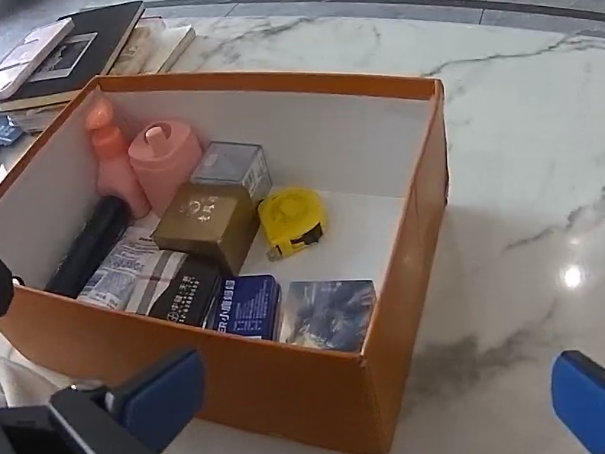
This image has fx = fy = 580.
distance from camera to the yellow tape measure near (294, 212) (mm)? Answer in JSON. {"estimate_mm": 421}
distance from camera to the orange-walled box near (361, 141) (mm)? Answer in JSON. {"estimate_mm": 415}
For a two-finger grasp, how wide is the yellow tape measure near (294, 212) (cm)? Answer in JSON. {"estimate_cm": 4.8}
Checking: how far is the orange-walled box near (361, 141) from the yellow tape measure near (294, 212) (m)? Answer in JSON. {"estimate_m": 0.072}
